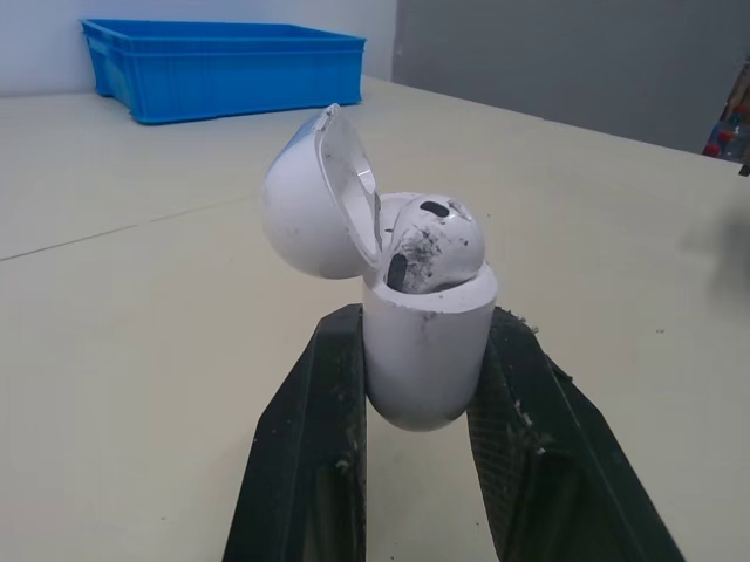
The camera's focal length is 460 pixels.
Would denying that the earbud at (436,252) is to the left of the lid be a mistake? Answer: No
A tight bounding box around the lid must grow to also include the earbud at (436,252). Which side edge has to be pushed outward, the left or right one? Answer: Right
